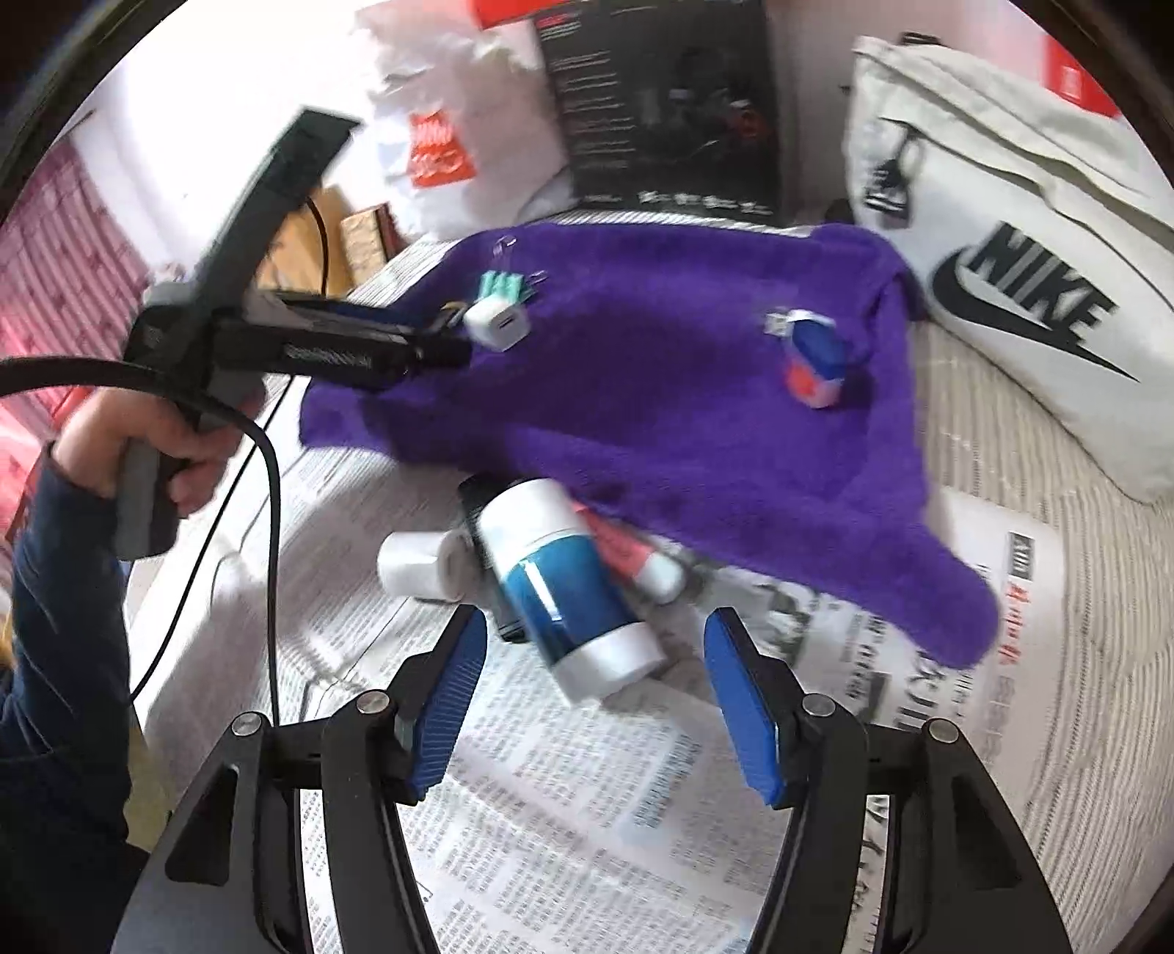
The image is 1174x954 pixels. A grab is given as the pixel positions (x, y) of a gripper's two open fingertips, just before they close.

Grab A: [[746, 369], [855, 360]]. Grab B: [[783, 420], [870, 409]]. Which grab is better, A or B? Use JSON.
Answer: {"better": "A", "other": "slips"}

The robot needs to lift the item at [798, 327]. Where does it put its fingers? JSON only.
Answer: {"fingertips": [[768, 386], [851, 375]]}

